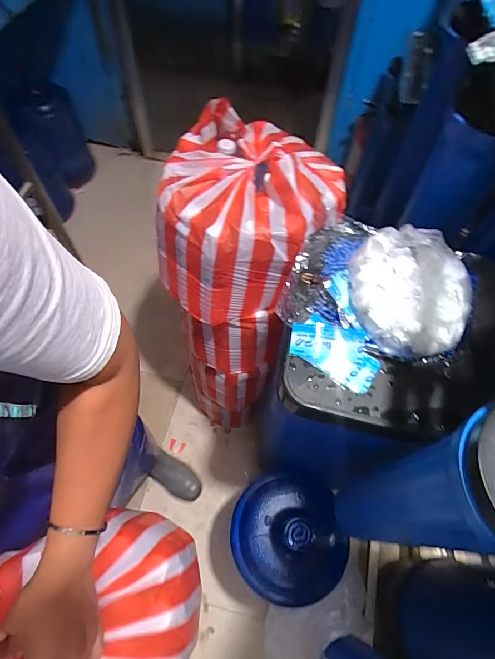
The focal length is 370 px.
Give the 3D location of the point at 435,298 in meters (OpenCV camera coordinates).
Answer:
(0.247, -0.041, 0.485)

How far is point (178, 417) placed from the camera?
1.283 meters

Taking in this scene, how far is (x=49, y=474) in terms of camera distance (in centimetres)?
56.1

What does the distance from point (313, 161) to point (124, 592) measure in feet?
2.532

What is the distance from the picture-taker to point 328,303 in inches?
21.91

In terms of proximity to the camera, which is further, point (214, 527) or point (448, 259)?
point (214, 527)

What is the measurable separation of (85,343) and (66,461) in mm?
130

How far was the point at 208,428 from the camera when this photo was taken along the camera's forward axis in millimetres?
1291

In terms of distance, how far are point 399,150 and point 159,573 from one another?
1019 mm

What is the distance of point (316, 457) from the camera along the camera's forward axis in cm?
82.1

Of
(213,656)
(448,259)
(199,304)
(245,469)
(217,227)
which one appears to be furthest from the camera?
(245,469)

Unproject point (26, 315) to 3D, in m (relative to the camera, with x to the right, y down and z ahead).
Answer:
(-0.131, -0.008, 0.219)

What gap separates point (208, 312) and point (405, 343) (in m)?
0.375

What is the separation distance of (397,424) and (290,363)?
0.157m

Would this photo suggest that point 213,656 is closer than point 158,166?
Yes

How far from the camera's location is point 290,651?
82.1 centimetres

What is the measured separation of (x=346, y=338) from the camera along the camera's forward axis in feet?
1.673

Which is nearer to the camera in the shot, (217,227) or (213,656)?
(217,227)

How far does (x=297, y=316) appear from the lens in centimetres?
54.0

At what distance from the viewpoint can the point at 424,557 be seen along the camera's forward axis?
0.925 meters

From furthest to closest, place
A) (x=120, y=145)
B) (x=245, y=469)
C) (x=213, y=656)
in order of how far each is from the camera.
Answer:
(x=120, y=145)
(x=245, y=469)
(x=213, y=656)

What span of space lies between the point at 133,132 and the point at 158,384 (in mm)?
1412

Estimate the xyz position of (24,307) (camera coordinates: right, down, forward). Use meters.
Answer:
(-0.130, -0.013, 0.215)
